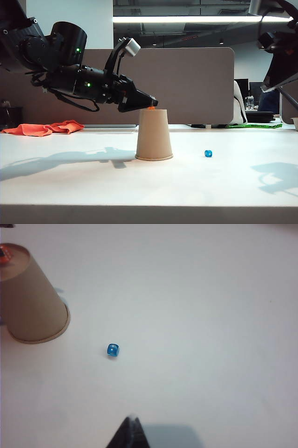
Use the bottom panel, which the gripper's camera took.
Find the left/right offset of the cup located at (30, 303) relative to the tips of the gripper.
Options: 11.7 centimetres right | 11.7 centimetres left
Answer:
11.7 centimetres left
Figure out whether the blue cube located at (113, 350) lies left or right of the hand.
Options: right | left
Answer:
left
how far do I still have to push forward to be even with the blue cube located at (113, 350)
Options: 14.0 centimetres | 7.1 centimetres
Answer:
14.0 centimetres
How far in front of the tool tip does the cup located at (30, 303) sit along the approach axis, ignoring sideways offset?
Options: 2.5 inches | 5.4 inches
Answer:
5.4 inches
